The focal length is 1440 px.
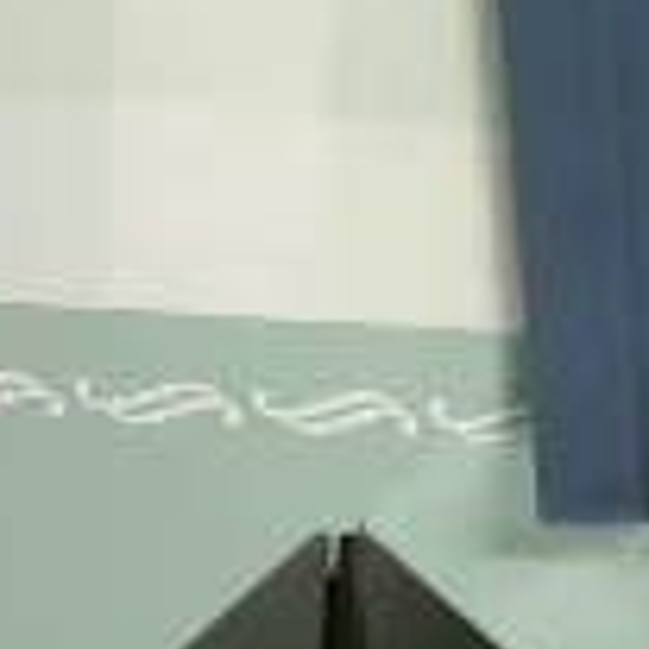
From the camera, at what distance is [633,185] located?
0.970 ft

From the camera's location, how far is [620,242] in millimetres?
299

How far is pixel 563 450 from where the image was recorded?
1.024 ft

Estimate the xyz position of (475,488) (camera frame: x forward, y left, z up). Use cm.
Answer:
(31.7, -3.3, -3.6)

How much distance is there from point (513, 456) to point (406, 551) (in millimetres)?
32

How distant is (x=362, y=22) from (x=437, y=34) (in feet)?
0.050

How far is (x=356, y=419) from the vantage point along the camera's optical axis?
1.019ft

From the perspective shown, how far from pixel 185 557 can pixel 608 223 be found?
116 millimetres

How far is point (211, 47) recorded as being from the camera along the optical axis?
284 millimetres

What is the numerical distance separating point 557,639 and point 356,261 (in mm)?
100

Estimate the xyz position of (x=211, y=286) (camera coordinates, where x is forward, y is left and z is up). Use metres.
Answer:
(0.300, 0.024, 0.008)

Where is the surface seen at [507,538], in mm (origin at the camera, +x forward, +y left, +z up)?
(320, -40, -47)

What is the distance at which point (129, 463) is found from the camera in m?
0.309

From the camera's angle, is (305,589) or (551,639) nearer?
(305,589)

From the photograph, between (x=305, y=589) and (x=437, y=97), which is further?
(x=437, y=97)

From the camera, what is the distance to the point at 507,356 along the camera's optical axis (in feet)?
1.016

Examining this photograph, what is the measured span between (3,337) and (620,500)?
0.137 m

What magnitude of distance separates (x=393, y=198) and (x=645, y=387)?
0.068m

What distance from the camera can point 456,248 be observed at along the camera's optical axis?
0.300 metres

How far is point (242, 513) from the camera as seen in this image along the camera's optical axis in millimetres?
315
